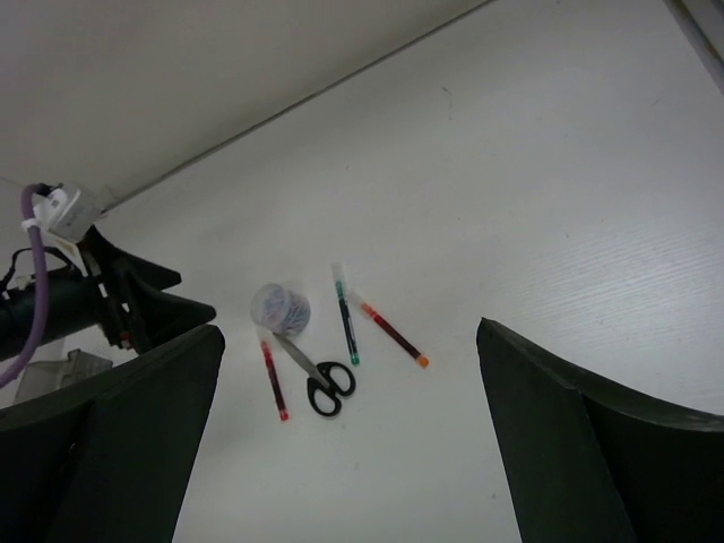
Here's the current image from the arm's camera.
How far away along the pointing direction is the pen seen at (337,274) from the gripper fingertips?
300 millimeters
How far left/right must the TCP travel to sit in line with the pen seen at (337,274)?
left: 28 millimeters
